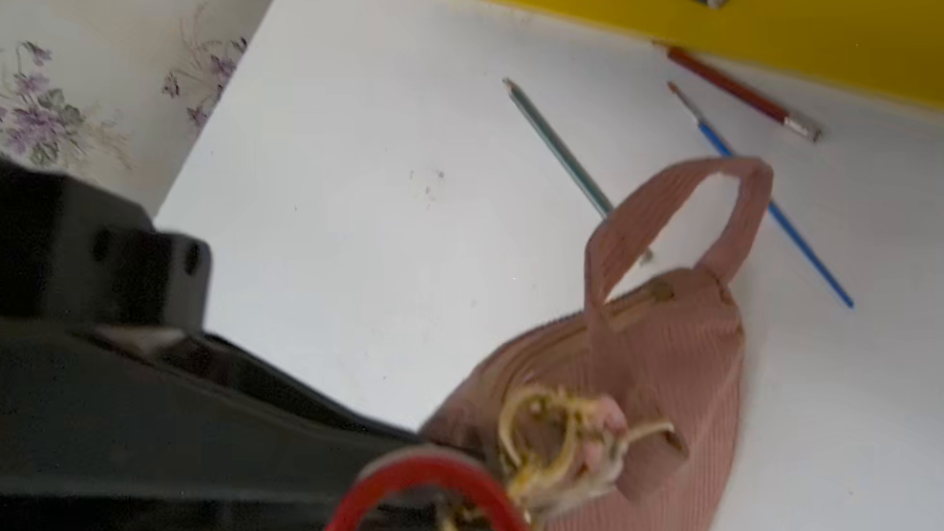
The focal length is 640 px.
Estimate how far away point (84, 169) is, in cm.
63.2
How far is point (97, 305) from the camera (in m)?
0.13
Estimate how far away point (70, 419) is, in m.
0.09
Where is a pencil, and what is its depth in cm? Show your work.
Position in the image: (683, 58)
Edge pixels: (669, 49), (819, 136)
Size in pixels = √((819 - 669)² + (136 - 49)²) = 173 px
Physical size ≈ 10.3 cm
Depth = focal length · physical size / size in pixels = 640 · 10.3 / 173 = 38.1 cm
